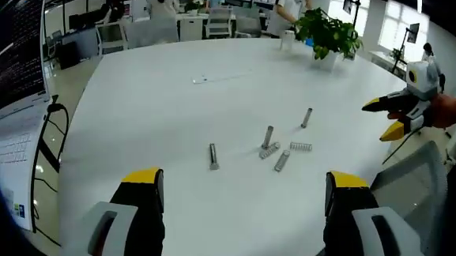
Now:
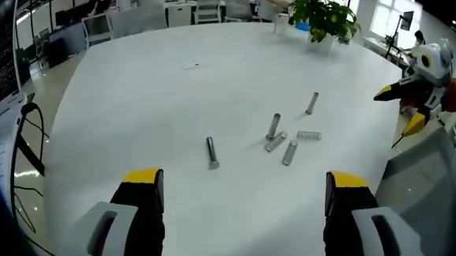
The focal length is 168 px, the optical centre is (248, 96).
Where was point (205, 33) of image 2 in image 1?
[215, 48]
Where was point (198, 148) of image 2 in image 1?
[201, 153]
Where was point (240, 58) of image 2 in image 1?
[245, 74]
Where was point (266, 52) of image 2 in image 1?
[270, 69]
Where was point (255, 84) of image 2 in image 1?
[257, 99]
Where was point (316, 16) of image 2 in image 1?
[319, 33]
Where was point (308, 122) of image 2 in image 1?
[302, 134]
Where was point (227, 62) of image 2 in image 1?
[232, 77]
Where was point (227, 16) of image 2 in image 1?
[237, 31]
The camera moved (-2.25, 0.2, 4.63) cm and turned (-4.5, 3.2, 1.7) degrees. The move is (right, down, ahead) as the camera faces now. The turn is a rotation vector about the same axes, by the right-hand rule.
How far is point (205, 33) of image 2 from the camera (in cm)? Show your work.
Same point in image 1: (215, 48)
Lens distortion: too large to triangulate
Depth: about 85.2 cm
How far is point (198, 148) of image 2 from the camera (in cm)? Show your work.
Same point in image 1: (201, 153)
Lens distortion: small
Without the rotation = (201, 153) rotated by (4.5, -3.2, -1.7) degrees = (193, 141)
Parallax in y = 141 - 148 = -7 px, too small to triangulate
Depth: about 26.9 cm
